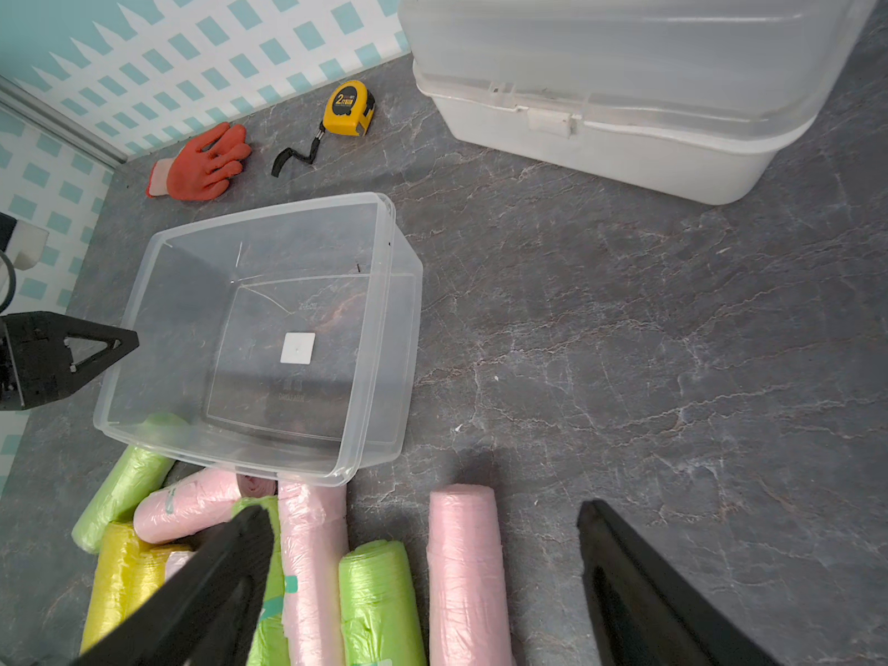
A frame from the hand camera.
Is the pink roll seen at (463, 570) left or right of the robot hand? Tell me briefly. right
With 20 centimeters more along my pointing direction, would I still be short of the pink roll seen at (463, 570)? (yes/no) no
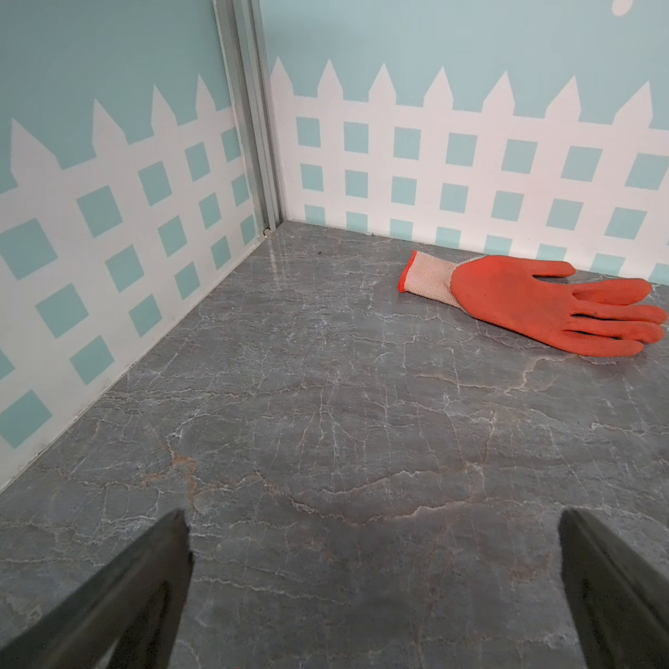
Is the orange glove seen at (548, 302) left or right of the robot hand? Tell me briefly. right
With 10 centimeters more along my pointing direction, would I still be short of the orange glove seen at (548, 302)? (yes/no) yes
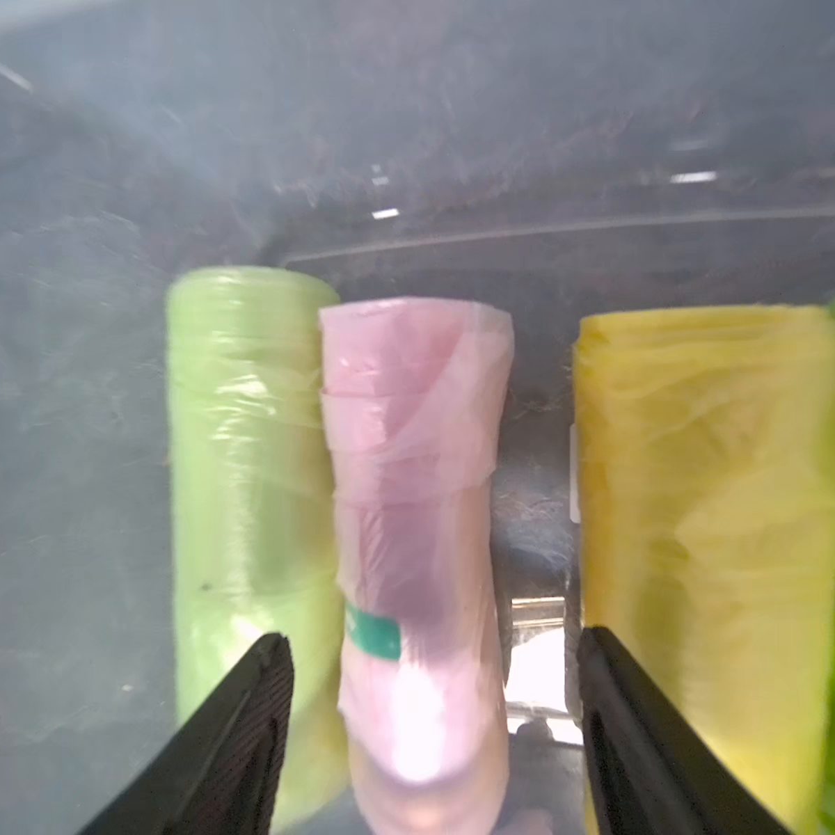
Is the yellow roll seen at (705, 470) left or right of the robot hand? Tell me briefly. right
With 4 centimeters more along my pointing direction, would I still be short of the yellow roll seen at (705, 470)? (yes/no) no
